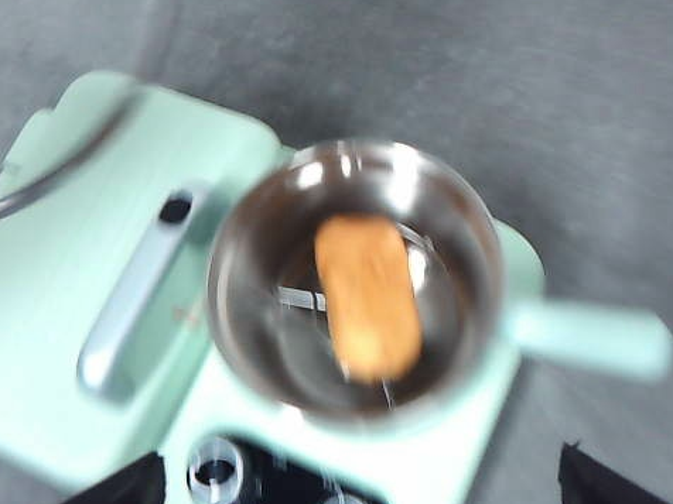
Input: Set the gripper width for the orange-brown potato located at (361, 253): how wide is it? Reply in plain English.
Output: About 4.4 cm across.
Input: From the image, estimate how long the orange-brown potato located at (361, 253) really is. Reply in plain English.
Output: My estimate is 8.8 cm.
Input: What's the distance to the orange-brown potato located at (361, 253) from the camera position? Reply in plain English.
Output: Roughly 32.4 cm from the viewpoint.
